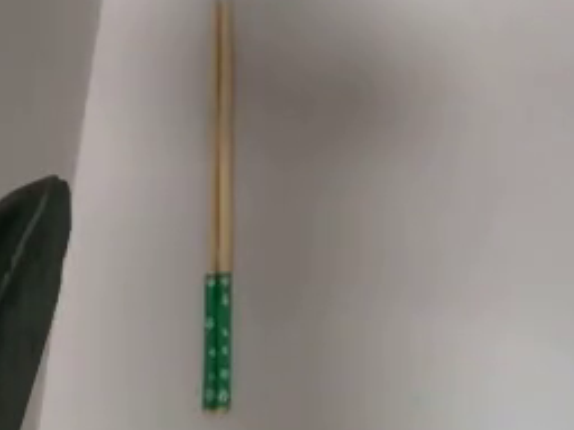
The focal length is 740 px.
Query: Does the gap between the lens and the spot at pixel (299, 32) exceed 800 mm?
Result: No.
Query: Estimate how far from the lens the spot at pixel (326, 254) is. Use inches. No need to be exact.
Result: 16
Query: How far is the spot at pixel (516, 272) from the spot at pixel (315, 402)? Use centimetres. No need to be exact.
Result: 13
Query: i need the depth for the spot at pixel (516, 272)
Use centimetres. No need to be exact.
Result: 40
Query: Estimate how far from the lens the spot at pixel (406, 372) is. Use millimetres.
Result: 395
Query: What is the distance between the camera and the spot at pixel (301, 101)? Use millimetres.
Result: 425
